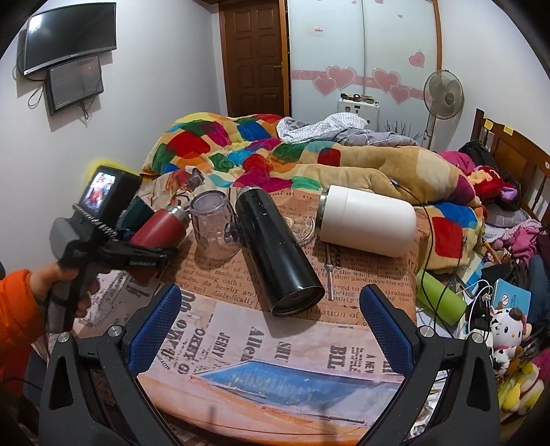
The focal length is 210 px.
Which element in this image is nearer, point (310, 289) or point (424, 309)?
point (310, 289)

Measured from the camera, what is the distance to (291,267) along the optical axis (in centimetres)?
22.4

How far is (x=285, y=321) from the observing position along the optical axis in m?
0.24

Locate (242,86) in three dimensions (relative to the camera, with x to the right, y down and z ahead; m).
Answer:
(-0.349, -1.864, 2.361)

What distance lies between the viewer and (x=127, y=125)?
121.0cm

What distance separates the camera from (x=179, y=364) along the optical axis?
198mm

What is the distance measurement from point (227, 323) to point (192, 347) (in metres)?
0.06

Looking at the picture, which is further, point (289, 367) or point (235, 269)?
point (235, 269)

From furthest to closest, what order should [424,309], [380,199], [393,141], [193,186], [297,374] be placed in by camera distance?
[393,141], [193,186], [424,309], [380,199], [297,374]

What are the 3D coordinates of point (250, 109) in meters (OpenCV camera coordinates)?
(-0.249, -1.595, 2.567)

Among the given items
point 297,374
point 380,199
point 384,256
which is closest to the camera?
point 297,374

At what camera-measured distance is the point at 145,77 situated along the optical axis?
1214 millimetres

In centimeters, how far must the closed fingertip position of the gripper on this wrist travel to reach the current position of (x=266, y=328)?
13.3

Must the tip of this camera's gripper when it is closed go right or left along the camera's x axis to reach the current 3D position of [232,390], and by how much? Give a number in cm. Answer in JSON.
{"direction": "left", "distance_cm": 4.0}

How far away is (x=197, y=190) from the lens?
0.56 meters

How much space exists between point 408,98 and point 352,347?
7.366ft

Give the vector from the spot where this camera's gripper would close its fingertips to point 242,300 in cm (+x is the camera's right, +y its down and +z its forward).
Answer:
(-3.5, 5.8, 13.3)

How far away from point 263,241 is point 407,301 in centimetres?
21.4

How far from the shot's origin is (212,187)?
1.928ft

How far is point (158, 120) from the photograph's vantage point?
1550 millimetres

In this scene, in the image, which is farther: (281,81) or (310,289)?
(281,81)

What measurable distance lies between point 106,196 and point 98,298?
224mm

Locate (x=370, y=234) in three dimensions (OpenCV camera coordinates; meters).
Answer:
(0.134, 0.009, 0.257)

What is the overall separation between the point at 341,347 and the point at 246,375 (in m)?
0.11

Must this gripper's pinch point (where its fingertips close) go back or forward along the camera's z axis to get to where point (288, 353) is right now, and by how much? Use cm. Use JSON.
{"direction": "forward", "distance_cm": 7.8}

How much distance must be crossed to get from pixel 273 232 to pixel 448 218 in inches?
20.42

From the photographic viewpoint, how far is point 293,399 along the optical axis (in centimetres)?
16.6
